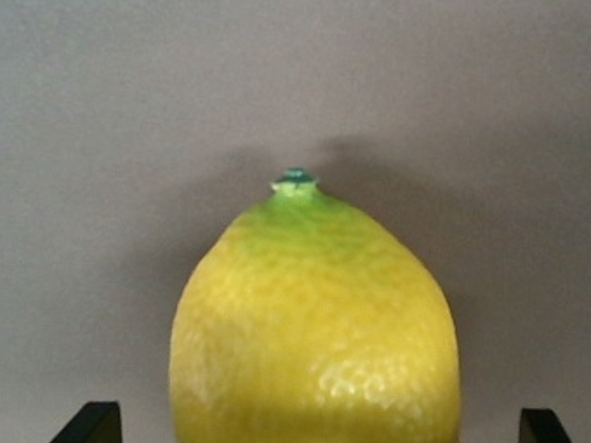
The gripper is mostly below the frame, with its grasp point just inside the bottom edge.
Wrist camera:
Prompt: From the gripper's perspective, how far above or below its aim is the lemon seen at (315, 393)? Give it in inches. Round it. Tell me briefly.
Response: Roughly 1 in up.

